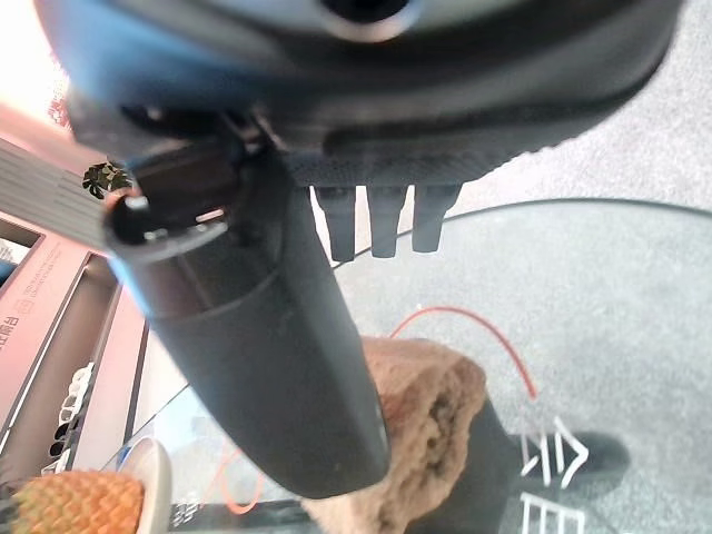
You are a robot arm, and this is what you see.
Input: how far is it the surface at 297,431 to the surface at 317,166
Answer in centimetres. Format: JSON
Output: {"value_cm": 5.3}
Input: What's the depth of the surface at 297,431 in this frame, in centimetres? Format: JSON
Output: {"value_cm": 6.8}
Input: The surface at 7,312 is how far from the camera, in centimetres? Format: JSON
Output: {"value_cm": 149.9}
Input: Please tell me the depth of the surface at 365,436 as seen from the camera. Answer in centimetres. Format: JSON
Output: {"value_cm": 7.8}
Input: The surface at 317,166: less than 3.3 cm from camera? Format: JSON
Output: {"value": false}
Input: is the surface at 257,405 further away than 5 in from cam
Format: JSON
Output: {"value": false}
